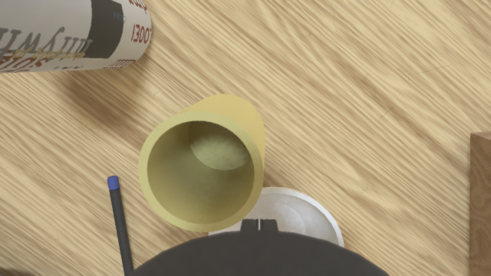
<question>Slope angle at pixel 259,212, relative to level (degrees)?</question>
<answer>0</answer>
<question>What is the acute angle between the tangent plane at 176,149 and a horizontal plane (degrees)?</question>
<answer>90</answer>
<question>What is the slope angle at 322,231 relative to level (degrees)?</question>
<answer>54</answer>
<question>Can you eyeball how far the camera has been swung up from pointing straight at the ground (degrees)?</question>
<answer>13</answer>
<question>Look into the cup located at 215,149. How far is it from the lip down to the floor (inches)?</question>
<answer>3.1</answer>
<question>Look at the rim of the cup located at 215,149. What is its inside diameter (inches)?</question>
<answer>1.9</answer>
